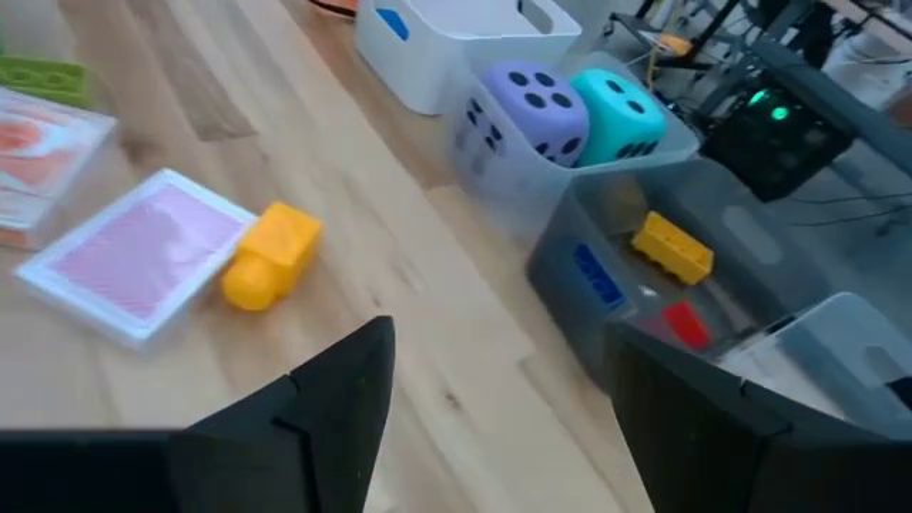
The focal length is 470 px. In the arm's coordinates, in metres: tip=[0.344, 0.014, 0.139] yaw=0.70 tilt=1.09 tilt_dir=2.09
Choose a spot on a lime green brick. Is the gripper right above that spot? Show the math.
Lime green brick: at (52, 80)
Where the gripper would land: (373, 496)
Offset right in the picture ~ -0.233 m
Offset up in the picture ~ 0.214 m
Picture right, in the arm's axes = (cos(yaw), sin(yaw)) = (cos(0.70), sin(0.70)) = (0.765, 0.644)
Picture up, in the arm's axes = (-sin(yaw), cos(yaw)) = (-0.644, 0.765)
Move = offset right * picture right + offset up * picture up = -0.233 * (0.765, 0.644) + 0.214 * (-0.644, 0.765) = (-0.316, 0.014) m
Goal = tip + move = (0.344, 0.014) + (-0.316, 0.014) = (0.028, 0.028) m
Length of the move = sqrt((-0.316)**2 + 0.014**2) = 0.316 m
Lined up (within 0.02 m)? 0.316 >= 0.02, so no
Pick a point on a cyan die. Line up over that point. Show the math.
Cyan die: at (629, 127)
Where the gripper would land: (373, 496)
Offset right in the picture ~ 0.159 m
Offset up in the picture ~ 0.266 m
Picture right, in the arm's axes = (cos(yaw), sin(yaw)) = (cos(0.70), sin(0.70)) = (0.765, 0.644)
Picture up, in the arm's axes = (-sin(yaw), cos(yaw)) = (-0.644, 0.765)
Move = offset right * picture right + offset up * picture up = 0.159 * (0.765, 0.644) + 0.266 * (-0.644, 0.765) = (-0.050, 0.306) m
Goal = tip + move = (0.344, 0.014) + (-0.050, 0.306) = (0.294, 0.320) m
Length of the move = sqrt((-0.050)**2 + 0.306**2) = 0.310 m
Lined up before the move (within 0.02 m)? 0.310 >= 0.02, so no
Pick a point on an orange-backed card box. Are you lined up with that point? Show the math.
Orange-backed card box: at (54, 134)
Where the gripper would land: (373, 496)
Offset right in the picture ~ -0.204 m
Offset up in the picture ~ 0.163 m
Picture right, in the arm's axes = (cos(yaw), sin(yaw)) = (cos(0.70), sin(0.70)) = (0.765, 0.644)
Picture up, in the arm's axes = (-sin(yaw), cos(yaw)) = (-0.644, 0.765)
Move = offset right * picture right + offset up * picture up = -0.204 * (0.765, 0.644) + 0.163 * (-0.644, 0.765) = (-0.261, -0.007) m
Goal = tip + move = (0.344, 0.014) + (-0.261, -0.007) = (0.083, 0.007) m
Length of the move = sqrt((-0.261)**2 + (-0.007)**2) = 0.261 m
Lined up (within 0.02 m)? 0.261 >= 0.02, so no
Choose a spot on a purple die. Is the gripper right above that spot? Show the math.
Purple die: at (536, 97)
Where the gripper would land: (373, 496)
Offset right in the picture ~ 0.073 m
Offset up in the picture ~ 0.255 m
Picture right, in the arm's axes = (cos(yaw), sin(yaw)) = (cos(0.70), sin(0.70)) = (0.765, 0.644)
Picture up, in the arm's axes = (-sin(yaw), cos(yaw)) = (-0.644, 0.765)
Move = offset right * picture right + offset up * picture up = 0.073 * (0.765, 0.644) + 0.255 * (-0.644, 0.765) = (-0.108, 0.242) m
Goal = tip + move = (0.344, 0.014) + (-0.108, 0.242) = (0.236, 0.256) m
Length of the move = sqrt((-0.108)**2 + 0.242**2) = 0.265 m
Lined up (within 0.02 m)? 0.265 >= 0.02, so no
